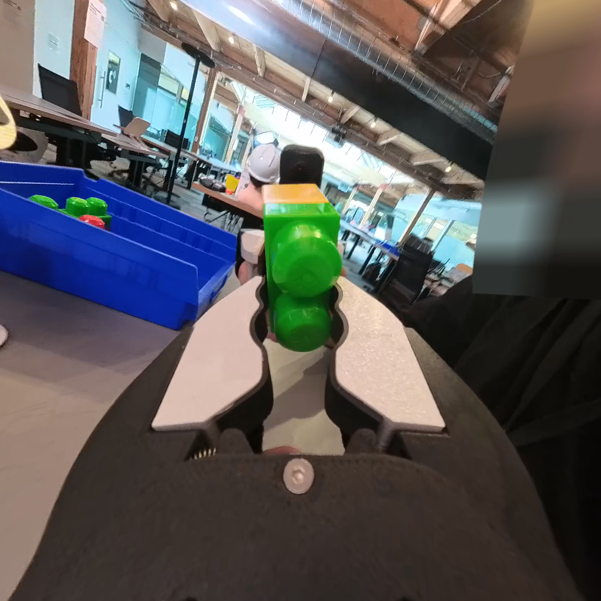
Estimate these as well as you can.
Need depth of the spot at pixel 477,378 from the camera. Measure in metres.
0.297m

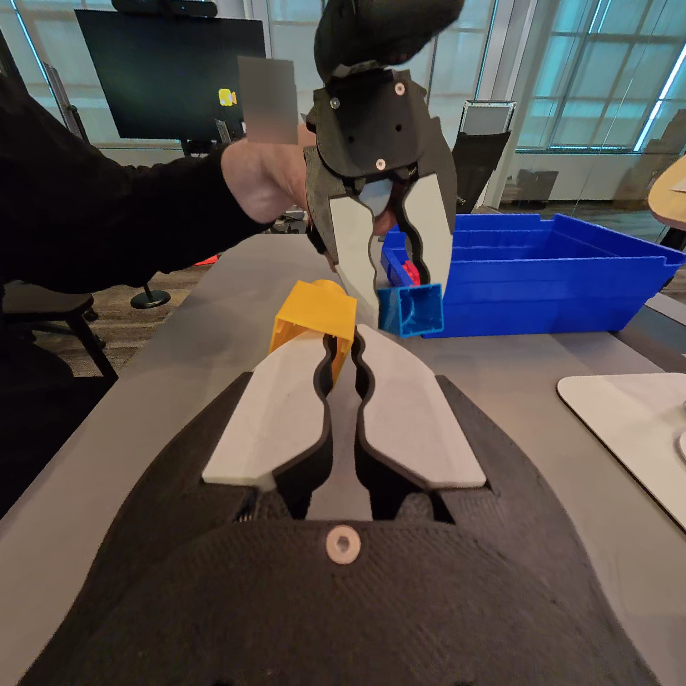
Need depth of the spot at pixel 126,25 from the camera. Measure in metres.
2.660m

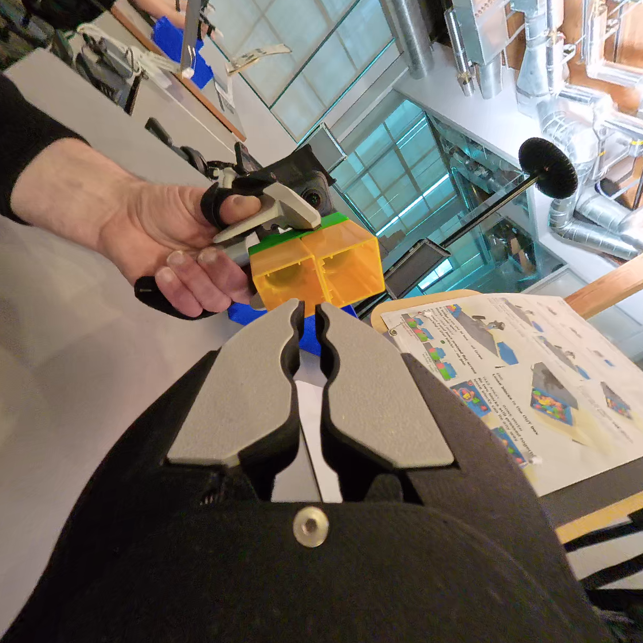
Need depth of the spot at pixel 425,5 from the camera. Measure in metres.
3.805m

